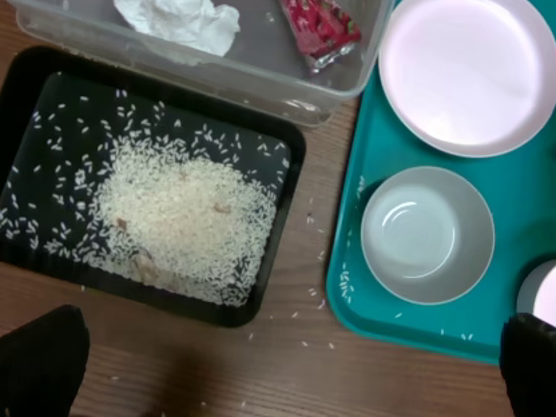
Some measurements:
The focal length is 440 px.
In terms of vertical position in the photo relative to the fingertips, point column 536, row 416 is further down.
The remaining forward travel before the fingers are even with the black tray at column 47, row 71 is 33.4cm.
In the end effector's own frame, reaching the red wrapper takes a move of 2.8cm right, 1.7cm up and 35.1cm forward.
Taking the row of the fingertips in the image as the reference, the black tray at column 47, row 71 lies above it.
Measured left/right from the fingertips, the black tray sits 23.3cm left.
